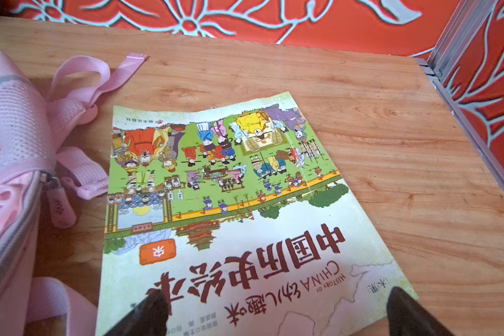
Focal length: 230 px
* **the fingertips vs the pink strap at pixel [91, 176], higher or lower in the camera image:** Lower
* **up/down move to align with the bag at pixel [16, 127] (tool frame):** Up: 37 mm
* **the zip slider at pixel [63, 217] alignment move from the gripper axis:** Left: 159 mm; down: 22 mm
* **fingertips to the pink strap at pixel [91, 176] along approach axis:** 105 mm
